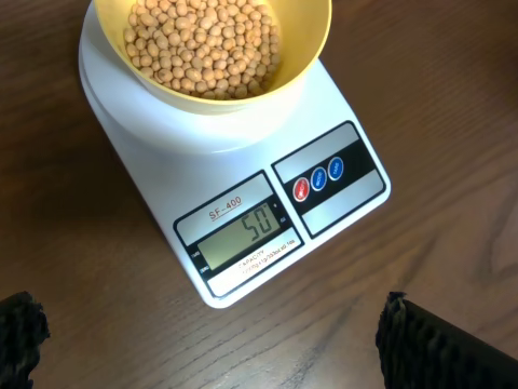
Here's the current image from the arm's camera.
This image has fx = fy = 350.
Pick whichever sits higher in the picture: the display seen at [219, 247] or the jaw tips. The display seen at [219, 247] is higher in the picture.
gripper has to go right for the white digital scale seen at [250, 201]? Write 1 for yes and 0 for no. 1
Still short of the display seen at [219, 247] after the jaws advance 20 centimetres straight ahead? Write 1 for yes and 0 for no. 0
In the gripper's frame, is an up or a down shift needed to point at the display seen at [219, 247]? In gripper coordinates, pointing straight at the display seen at [219, 247] requires the gripper to move down.
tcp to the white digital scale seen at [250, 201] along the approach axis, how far I'd say 0.126 metres.
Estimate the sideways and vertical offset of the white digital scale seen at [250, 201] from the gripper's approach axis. Move the gripper 0.023 metres to the right and 0.029 metres down.
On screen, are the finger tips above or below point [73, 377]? In the photo, the finger tips are above point [73, 377].
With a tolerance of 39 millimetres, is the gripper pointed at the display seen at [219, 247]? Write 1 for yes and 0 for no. 0
